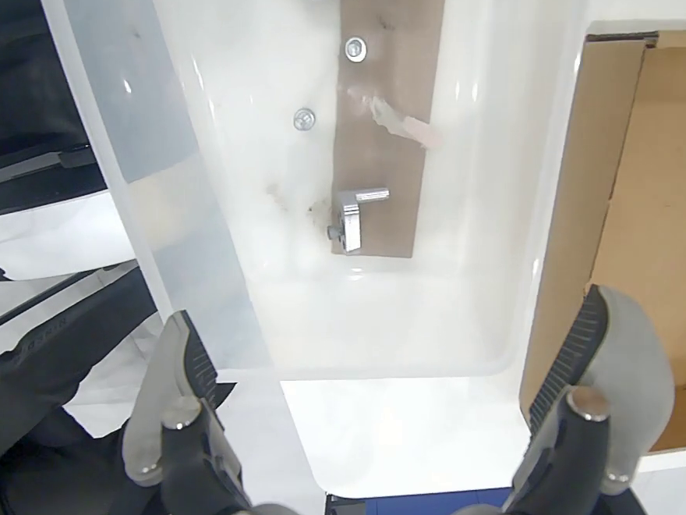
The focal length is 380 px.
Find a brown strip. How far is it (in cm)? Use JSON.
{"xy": [397, 12], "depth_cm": 20.5}
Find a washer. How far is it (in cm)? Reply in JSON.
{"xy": [356, 49], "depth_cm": 21.3}
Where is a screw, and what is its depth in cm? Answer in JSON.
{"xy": [303, 119], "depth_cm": 23.3}
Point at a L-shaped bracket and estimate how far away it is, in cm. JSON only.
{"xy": [355, 215], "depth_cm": 25.0}
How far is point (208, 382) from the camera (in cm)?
10.5
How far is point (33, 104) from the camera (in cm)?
52.9
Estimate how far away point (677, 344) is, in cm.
34.5
